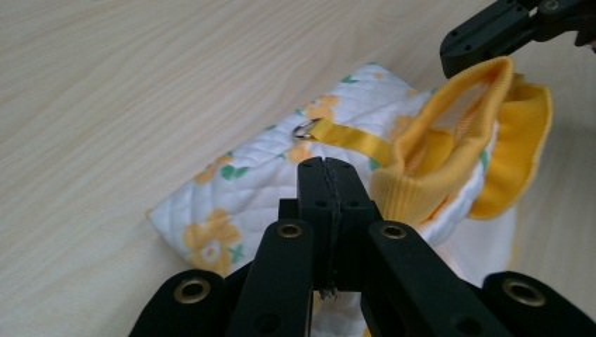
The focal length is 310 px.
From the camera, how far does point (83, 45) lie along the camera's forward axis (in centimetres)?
22.0

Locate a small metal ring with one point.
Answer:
[302,129]

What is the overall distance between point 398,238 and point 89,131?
0.197 metres

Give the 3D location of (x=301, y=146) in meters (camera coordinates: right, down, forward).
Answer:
(0.002, -0.012, 0.172)

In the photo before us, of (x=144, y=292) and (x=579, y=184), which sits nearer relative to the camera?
(x=144, y=292)

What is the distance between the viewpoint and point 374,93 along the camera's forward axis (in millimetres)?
213

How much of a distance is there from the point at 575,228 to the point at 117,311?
30.6 centimetres

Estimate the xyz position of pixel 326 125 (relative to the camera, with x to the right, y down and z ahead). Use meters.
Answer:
(0.017, -0.026, 0.182)

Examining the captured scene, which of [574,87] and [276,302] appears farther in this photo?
[574,87]

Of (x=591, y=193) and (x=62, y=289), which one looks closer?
(x=62, y=289)

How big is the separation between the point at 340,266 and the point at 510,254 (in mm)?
185

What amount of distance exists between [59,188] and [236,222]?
0.350 feet

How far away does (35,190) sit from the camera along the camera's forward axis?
16.4 cm

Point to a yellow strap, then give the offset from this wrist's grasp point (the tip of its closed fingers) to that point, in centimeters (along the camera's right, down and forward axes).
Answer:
[350,138], offset (2.0, -2.5, 6.1)

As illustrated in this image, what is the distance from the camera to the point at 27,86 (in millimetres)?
194

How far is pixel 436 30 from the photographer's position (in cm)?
32.7

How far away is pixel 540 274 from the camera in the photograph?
20.1cm

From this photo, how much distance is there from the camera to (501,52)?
15.6 centimetres

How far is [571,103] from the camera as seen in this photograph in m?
0.307
